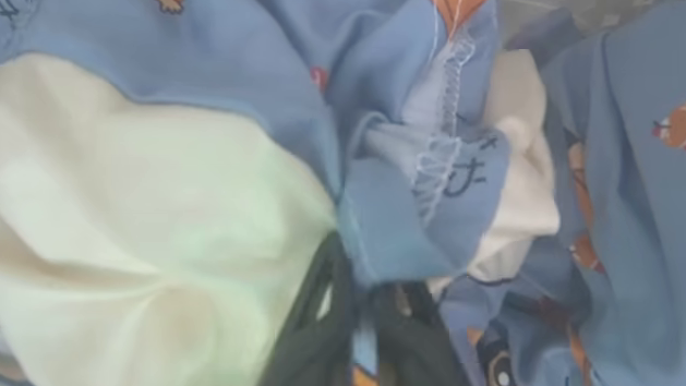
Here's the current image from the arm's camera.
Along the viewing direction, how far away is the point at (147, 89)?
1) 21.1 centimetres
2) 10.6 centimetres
2)

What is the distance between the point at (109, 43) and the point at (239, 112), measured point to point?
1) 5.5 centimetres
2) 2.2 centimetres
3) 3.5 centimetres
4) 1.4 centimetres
3)

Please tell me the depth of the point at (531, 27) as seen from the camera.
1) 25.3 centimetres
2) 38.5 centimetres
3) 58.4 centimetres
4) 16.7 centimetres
4)

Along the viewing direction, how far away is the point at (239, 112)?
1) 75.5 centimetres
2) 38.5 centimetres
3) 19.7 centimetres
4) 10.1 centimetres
4)

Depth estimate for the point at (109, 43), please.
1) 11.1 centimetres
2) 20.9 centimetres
1)

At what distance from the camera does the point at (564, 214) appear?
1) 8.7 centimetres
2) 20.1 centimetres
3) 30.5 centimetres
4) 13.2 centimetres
4)

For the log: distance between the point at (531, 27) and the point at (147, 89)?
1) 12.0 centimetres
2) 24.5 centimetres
1)

